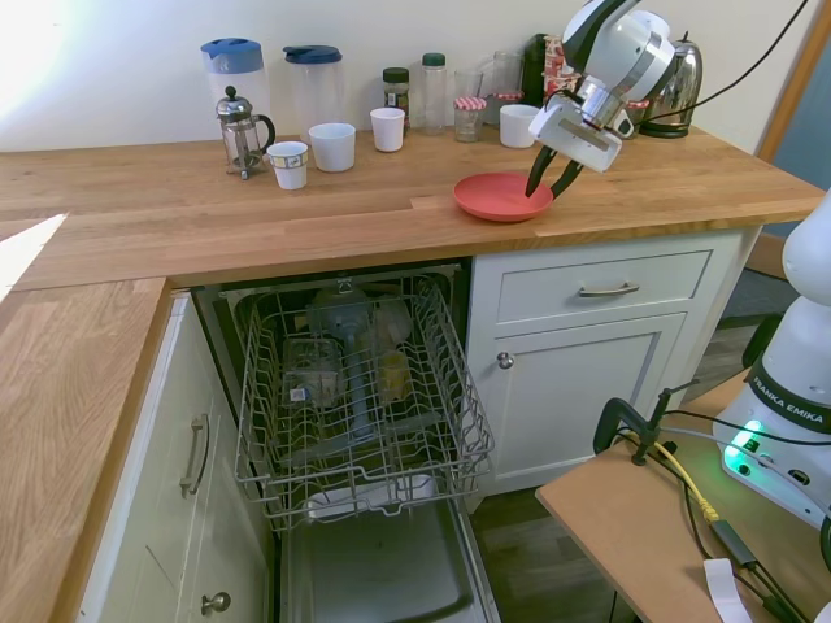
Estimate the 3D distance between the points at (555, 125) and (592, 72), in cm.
11.2
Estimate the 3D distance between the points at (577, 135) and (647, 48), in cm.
18.7
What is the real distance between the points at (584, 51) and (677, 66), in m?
0.145
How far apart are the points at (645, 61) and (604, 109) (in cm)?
12.2
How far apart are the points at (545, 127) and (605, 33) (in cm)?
17.6
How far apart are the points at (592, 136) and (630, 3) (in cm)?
26.8
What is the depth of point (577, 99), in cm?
89.5
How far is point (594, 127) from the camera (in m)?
0.912
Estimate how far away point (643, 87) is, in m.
0.790
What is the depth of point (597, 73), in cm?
79.9
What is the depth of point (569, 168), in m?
0.992
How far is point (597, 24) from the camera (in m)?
0.740
